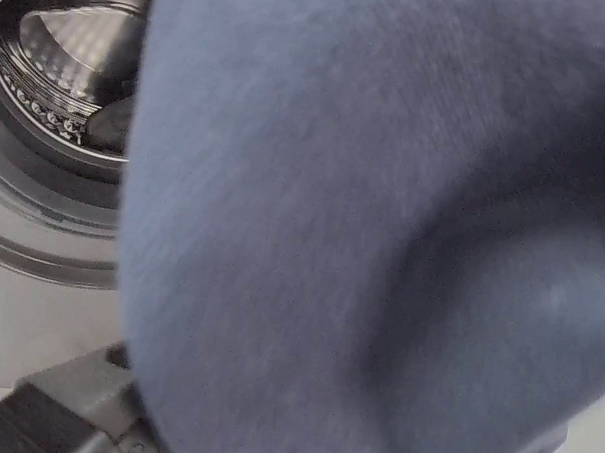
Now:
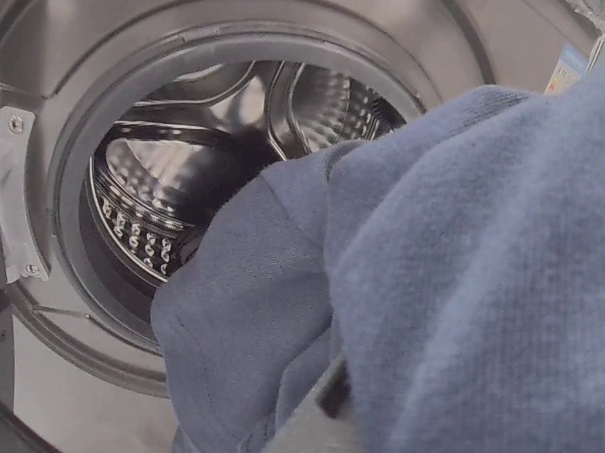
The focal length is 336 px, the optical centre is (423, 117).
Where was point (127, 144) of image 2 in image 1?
[43, 20]
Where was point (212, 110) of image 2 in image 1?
out of view
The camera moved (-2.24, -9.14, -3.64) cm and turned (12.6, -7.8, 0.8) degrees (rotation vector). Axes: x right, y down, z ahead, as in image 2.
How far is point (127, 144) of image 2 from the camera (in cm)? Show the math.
In image 1: (43, 20)
Lens distortion: too large to triangulate
Depth by eye: about 38.1 cm
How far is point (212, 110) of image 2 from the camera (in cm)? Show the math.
In image 1: out of view, so can't triangulate
Depth by eye: about 43.2 cm
